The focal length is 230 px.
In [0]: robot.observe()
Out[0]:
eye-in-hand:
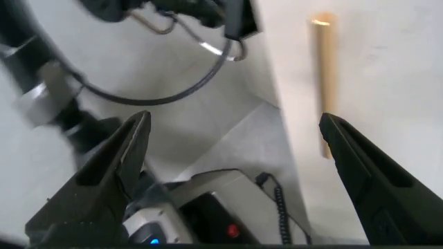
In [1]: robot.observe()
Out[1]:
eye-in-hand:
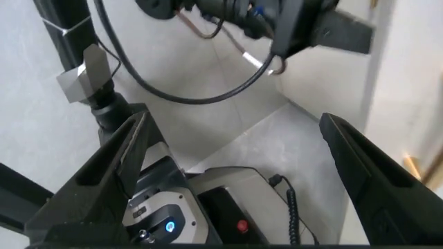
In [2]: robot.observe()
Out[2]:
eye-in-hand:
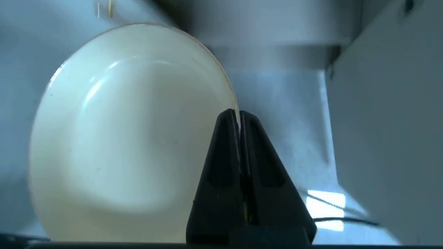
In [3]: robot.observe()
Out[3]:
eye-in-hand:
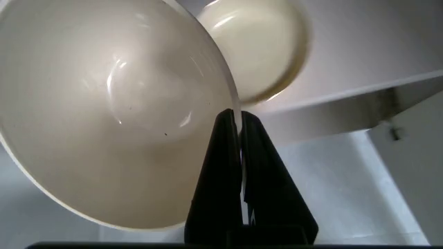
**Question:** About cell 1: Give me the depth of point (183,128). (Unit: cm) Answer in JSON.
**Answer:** {"result_cm": 96.4}

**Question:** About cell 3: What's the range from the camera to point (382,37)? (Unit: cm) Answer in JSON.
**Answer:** {"result_cm": 25.5}

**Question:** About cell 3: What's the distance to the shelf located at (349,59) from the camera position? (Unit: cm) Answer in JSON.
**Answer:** {"result_cm": 26.1}

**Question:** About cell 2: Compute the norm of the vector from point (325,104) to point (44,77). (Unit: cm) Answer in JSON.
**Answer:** {"result_cm": 100.7}

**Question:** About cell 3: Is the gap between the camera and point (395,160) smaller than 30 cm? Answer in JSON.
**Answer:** {"result": false}

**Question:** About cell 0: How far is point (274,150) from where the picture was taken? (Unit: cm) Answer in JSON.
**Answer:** {"result_cm": 91.8}

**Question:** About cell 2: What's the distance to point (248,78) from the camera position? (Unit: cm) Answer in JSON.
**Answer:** {"result_cm": 98.6}

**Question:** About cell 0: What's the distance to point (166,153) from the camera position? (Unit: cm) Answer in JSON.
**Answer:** {"result_cm": 99.2}

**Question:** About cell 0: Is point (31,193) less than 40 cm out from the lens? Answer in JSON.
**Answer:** {"result": false}

